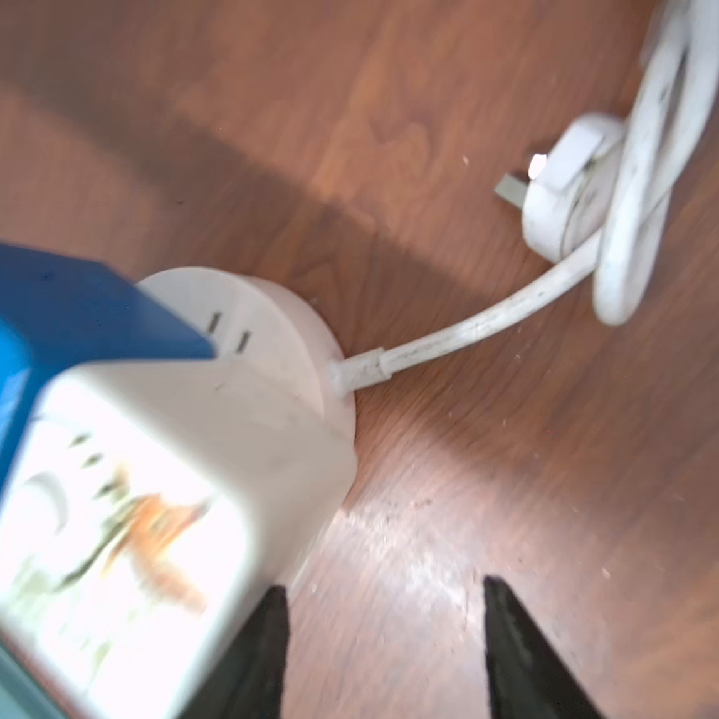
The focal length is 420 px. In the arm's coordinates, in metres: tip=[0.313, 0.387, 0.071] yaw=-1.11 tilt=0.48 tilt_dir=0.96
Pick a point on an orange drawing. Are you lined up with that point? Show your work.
Orange drawing: pixel (122, 522)
Where the gripper would land: (437, 515)
Offset right in the picture ≈ -0.050 m
Offset up in the picture ≈ 0.024 m
Picture right, in the arm's axes = (cos(yaw), sin(yaw)) = (cos(-1.11), sin(-1.11)) = (0.445, -0.896)
Picture up, in the arm's axes = (-sin(yaw), cos(yaw)) = (0.896, 0.445)
Move = offset right · picture right + offset up · picture up = -0.050 · (0.445, -0.896) + 0.024 · (0.896, 0.445) = (-0.001, 0.055) m
Target = tip + move = (0.313, 0.387) + (-0.001, 0.055) = (0.312, 0.442) m
Distance to move = √((-0.001)² + 0.055²) = 0.055 m
Lined up (within 0.02 m)? 0.055 ≥ 0.02, so no
